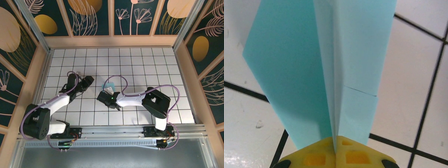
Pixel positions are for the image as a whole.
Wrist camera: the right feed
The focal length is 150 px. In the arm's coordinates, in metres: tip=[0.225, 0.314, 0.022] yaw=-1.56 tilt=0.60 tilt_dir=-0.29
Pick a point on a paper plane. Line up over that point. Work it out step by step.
Paper plane: at (306, 63)
Spot straight below the gripper: (331, 140)
Gap right in the image ≈ -0.017 m
Gap up in the image ≈ 0.055 m
Image right, in the arm's axes = (cos(yaw), sin(yaw)) = (cos(-1.56), sin(-1.56)) = (0.011, -1.000)
Image up, in the arm's axes = (-sin(yaw), cos(yaw)) = (1.000, 0.011)
Move = gap right * image right + gap up * image up = -0.017 * (0.011, -1.000) + 0.055 * (1.000, 0.011) = (0.055, 0.018) m
Goal = tip + move = (0.225, 0.314) + (0.055, 0.018) = (0.280, 0.332) m
Distance to move = sqrt(0.055^2 + 0.018^2) = 0.058 m
Lined up before moving (within 0.02 m)? 0.058 >= 0.02, so no
